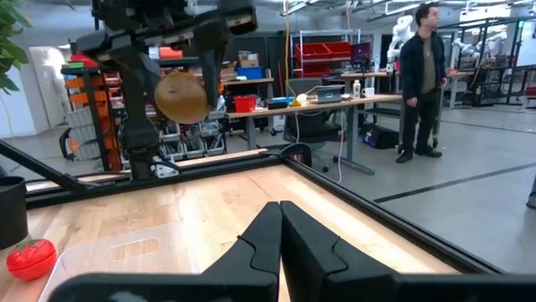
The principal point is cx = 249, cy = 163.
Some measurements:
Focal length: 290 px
Q: Output the position of the brown kiwi relative to the camera: x, y, z in m, axes x right, y down, z forward.
A: [-0.069, -0.060, 0.294]
Q: Along the camera's axes (x right, y down, z forward), how many m is the small red tomato-like ball from the gripper's fingertips in x, in y, and in z? Make each value positive if it lies on that axis's positive side of the fingertips.
A: [-0.300, 0.110, 0.272]
